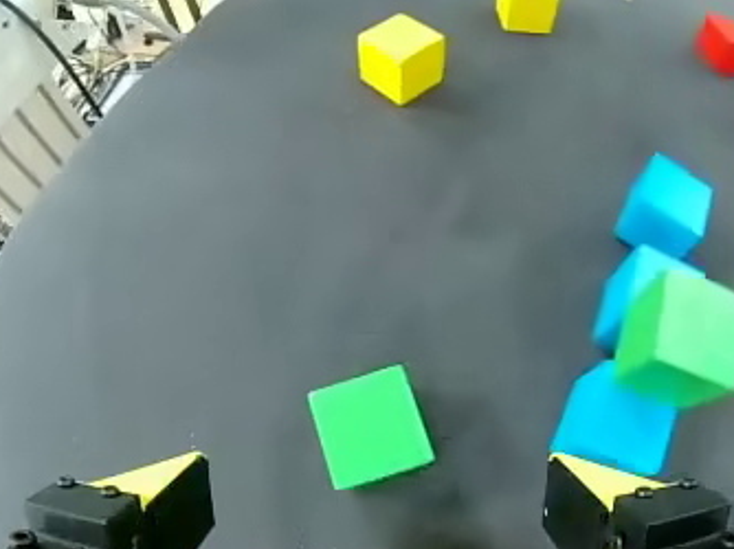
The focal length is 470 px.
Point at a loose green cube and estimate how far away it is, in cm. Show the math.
Position in the image: (372, 427)
Edge pixels: (318, 444), (419, 412)
Size in pixels = √((419 - 318)² + (444 - 412)²) = 106 px
Actual size ≈ 3.0 cm
Distance = focal length × actual size / size in pixels = 470 × 3.0 / 106 = 13.3 cm
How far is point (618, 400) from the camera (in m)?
0.128
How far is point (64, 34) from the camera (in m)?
0.351
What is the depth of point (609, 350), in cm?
16.5
